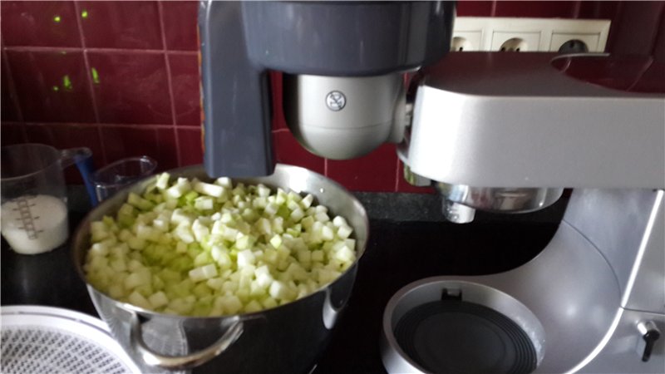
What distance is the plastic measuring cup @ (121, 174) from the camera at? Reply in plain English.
It's about 43.8 inches away.
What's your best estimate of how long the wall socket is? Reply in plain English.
I'd put the wall socket at 6.9 inches.
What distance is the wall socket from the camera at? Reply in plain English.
Roughly 39.9 inches.
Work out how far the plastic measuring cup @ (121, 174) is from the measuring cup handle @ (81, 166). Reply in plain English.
About 2.0 inches.
